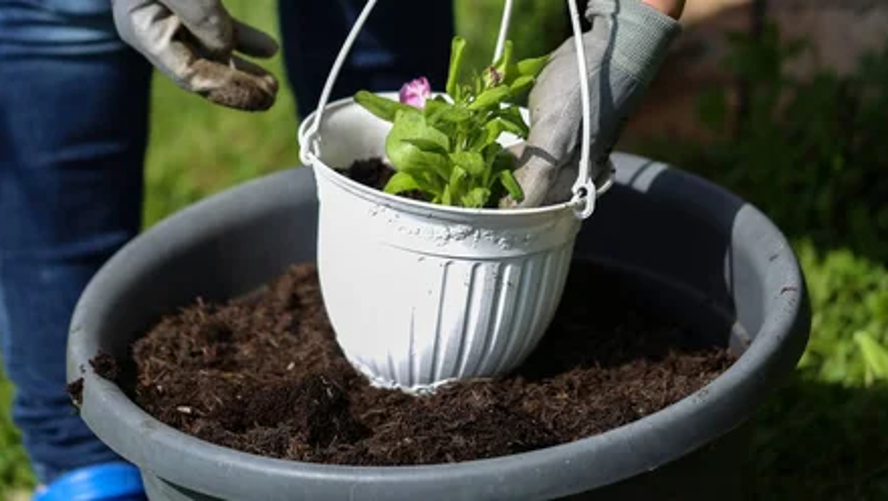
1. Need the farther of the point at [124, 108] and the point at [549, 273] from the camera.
the point at [124, 108]
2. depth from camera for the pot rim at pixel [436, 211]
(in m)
1.49 m
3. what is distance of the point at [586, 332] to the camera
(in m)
1.71 m
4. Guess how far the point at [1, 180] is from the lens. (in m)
1.83 m
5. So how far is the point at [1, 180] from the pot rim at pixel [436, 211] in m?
0.47 m
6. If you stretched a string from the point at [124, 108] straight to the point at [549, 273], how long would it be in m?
0.42 m
